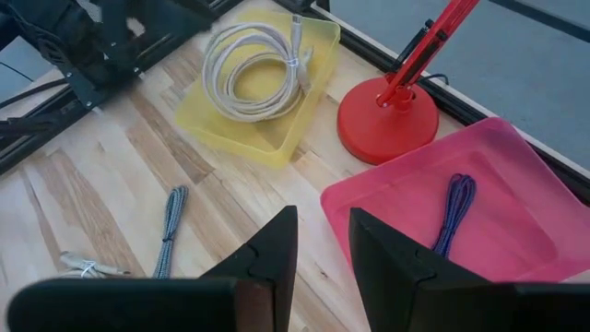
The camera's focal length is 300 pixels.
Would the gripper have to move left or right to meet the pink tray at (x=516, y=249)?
right
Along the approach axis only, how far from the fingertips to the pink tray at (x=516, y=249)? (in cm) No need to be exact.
about 21 centimetres
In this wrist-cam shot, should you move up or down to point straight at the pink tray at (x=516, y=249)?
down
